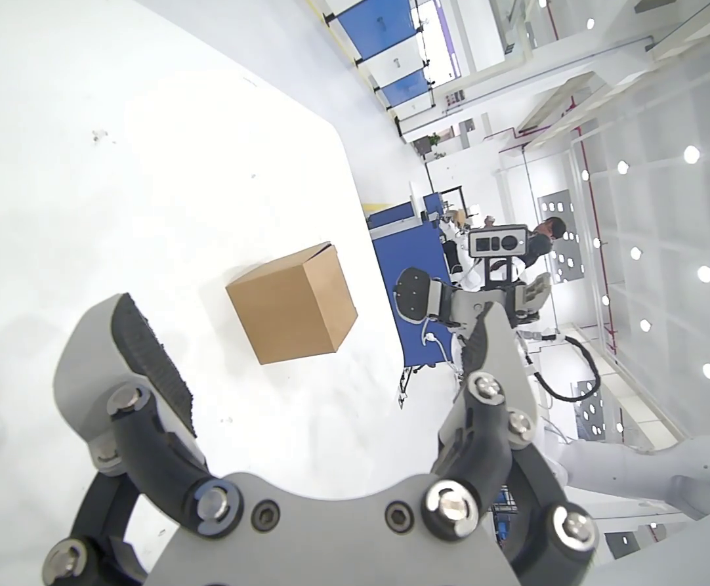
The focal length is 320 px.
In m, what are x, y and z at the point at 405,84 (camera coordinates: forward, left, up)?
(4.966, -0.794, 3.282)

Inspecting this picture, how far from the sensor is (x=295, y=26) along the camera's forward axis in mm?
2906

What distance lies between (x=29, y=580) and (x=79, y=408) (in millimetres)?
135

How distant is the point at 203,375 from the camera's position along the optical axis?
0.228 metres

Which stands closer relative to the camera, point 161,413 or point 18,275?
point 161,413

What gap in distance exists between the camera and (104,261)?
6.92 inches

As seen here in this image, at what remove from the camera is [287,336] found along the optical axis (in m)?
0.268

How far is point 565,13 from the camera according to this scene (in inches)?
168.33

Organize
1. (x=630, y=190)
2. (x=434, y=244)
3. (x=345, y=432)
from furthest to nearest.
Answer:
(x=630, y=190), (x=434, y=244), (x=345, y=432)

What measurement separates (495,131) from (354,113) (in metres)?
4.090

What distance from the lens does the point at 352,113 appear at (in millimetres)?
3963

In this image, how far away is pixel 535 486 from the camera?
72 mm

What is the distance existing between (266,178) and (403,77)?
18.061 feet

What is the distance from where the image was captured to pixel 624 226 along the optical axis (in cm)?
572.0

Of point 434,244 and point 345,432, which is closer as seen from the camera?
point 345,432

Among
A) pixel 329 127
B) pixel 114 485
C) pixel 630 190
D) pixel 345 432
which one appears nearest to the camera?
pixel 114 485

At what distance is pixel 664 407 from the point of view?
5.322m

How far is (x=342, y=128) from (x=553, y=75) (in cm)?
336.1

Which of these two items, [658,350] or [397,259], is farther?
[658,350]

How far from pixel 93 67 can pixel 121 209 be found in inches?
3.98

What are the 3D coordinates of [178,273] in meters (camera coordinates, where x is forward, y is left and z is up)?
(0.226, 0.133, 0.015)

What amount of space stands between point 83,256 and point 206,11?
88.75 inches

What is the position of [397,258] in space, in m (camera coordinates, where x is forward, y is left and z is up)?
(1.339, -0.176, 0.142)
